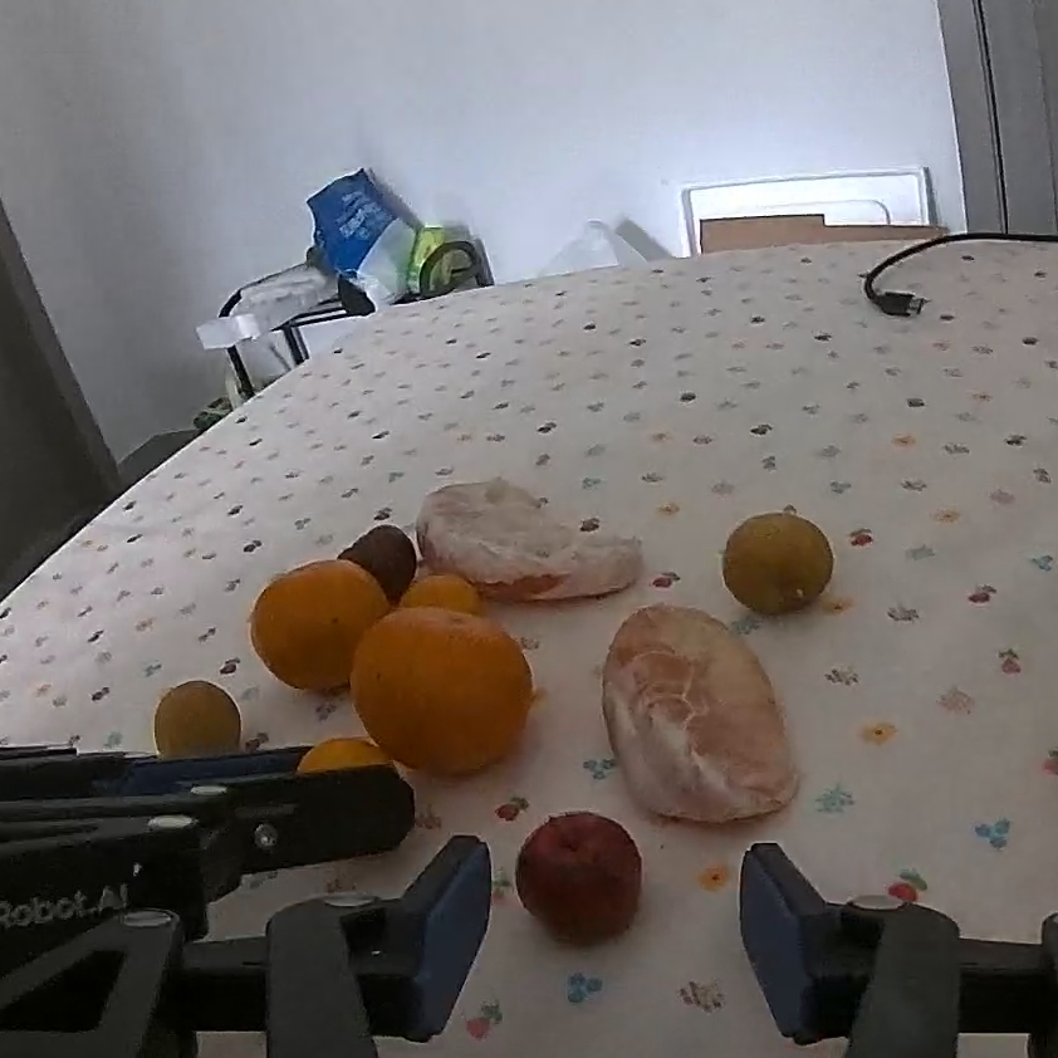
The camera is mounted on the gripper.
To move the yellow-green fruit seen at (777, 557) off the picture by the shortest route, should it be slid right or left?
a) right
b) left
a
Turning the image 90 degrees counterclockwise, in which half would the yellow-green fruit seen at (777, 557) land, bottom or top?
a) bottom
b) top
b
